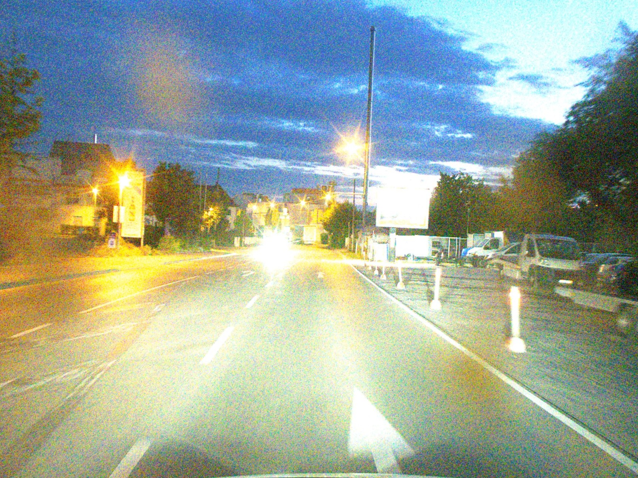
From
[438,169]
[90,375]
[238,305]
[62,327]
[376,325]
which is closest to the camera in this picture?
[90,375]

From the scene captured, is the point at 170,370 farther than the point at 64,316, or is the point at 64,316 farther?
the point at 64,316

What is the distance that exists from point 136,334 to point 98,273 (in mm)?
15066

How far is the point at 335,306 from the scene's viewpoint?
1411 cm

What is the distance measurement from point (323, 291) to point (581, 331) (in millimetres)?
8043

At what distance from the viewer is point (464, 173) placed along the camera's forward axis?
259 feet

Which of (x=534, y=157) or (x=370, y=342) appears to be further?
(x=534, y=157)

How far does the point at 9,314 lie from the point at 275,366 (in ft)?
21.1

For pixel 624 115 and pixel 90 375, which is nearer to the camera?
pixel 90 375

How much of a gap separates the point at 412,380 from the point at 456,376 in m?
0.62

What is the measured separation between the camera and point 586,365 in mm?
8359

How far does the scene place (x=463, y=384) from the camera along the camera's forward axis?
694cm

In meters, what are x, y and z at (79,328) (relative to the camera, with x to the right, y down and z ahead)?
(-3.86, 1.38, 10.31)

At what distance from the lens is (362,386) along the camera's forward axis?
21.5ft

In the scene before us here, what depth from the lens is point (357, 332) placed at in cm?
1047

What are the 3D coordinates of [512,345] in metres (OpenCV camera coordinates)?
(2.79, 1.46, 9.35)

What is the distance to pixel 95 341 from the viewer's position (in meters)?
9.04

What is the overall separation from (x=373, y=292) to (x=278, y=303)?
14.4 feet

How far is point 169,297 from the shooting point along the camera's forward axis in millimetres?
15500

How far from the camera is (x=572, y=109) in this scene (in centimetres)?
1641

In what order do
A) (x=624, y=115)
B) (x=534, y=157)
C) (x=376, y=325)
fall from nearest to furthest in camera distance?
(x=376, y=325)
(x=624, y=115)
(x=534, y=157)

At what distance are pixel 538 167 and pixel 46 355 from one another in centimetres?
1820

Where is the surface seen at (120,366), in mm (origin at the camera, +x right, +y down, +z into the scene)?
(-2270, 1390, 7325)
